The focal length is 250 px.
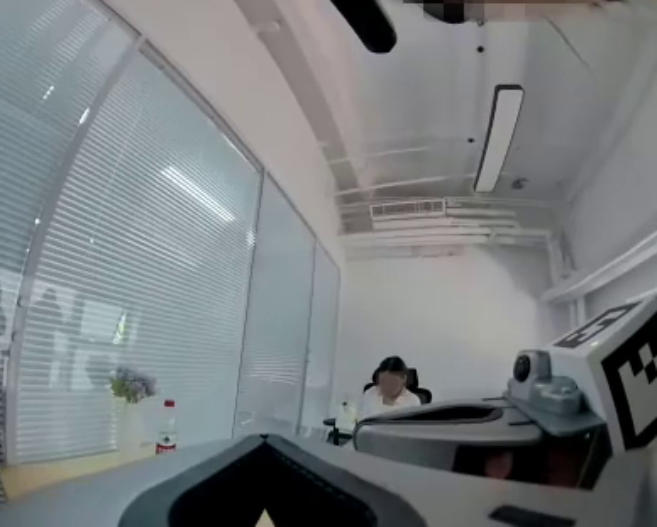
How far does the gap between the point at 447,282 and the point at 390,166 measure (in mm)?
1740

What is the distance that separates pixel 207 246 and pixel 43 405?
92.9cm

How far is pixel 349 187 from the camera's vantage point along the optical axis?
3679 mm

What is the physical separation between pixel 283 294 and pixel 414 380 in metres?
1.14

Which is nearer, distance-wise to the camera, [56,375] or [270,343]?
[56,375]

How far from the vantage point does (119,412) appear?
55.8 centimetres

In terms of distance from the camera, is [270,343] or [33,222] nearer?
[33,222]

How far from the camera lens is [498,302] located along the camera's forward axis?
3427 mm

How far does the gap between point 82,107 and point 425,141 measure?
3.03 metres

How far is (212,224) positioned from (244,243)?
0.28m

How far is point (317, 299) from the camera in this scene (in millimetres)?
2639

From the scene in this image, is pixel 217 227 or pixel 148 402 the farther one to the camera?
pixel 217 227

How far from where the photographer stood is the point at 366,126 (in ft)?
8.90

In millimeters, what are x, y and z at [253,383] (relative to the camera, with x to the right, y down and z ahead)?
(-433, 719, 1364)

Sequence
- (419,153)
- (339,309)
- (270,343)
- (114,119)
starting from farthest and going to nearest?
(339,309) → (419,153) → (270,343) → (114,119)

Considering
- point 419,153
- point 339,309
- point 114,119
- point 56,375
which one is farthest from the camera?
point 339,309

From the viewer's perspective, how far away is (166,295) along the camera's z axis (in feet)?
2.83

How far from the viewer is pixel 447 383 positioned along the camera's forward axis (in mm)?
3055

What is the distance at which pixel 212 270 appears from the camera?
3.753 feet

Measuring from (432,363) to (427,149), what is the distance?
8.433ft

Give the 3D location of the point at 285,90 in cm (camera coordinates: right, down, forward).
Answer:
(-32.6, -163.8, 224.9)

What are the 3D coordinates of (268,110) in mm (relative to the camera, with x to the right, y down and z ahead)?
(-408, -1197, 1868)

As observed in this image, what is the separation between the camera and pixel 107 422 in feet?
1.68
